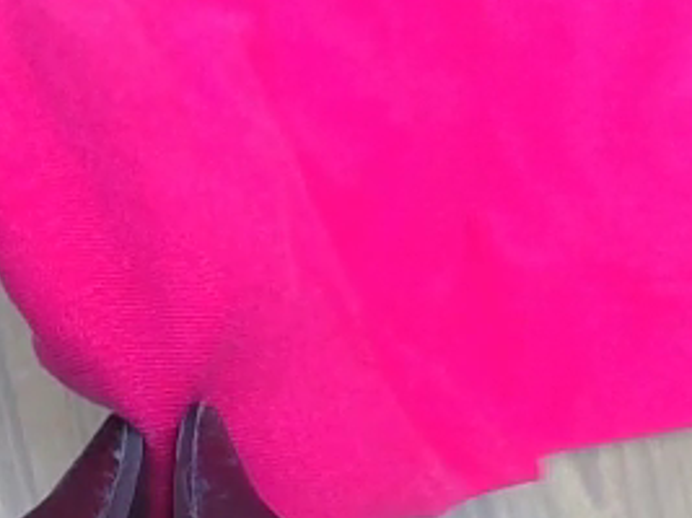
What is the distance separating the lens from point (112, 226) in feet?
0.499

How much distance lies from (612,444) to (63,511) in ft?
0.925

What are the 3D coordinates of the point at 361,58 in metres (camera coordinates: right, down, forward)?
(0.004, -0.064, 0.335)

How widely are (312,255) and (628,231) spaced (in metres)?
0.110

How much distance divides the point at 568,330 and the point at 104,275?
22.4 centimetres

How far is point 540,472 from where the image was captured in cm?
34.5

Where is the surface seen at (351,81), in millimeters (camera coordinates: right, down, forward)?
(1, -56, 332)

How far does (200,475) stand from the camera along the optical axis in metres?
0.111

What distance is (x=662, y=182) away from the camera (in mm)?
351

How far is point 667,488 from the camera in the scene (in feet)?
1.165

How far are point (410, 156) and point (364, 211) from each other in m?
0.024

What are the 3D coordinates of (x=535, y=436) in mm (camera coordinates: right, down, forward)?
(60, 58, 340)

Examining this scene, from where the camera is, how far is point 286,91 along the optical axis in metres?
0.324

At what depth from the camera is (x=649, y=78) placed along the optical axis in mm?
354

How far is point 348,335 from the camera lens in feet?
1.015

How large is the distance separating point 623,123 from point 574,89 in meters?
0.020

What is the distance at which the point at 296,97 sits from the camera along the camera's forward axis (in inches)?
12.82
